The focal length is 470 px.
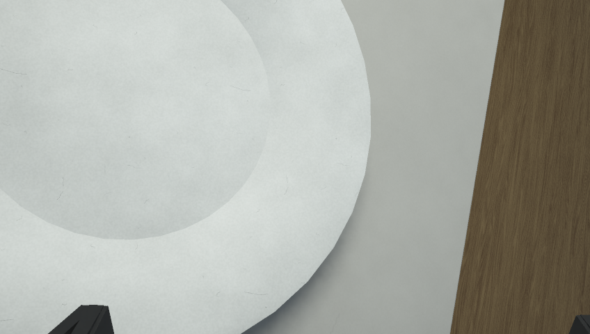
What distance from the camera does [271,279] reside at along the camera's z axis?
17.6 centimetres

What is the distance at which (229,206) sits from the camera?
184 millimetres

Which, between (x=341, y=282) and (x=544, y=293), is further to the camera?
(x=544, y=293)

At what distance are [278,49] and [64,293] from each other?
0.124 m

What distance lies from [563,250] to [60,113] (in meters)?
1.635

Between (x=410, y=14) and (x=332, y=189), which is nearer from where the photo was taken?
(x=332, y=189)

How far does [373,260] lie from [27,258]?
0.135 metres

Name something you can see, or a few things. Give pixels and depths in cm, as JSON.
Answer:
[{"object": "plate", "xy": [174, 158], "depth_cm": 17.9}]

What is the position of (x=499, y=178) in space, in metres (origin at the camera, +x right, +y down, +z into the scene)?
(0.624, 0.035, 1.427)

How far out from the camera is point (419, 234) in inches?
8.71

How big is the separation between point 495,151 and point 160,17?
1.420 metres

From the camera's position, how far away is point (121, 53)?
0.585ft

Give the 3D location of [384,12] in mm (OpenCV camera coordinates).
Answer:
(45, -78, 235)

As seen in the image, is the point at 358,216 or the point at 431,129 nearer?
the point at 358,216

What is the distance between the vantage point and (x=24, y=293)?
147 millimetres

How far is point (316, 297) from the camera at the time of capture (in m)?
0.197

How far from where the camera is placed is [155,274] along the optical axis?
165mm

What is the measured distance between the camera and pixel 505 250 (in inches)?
54.69
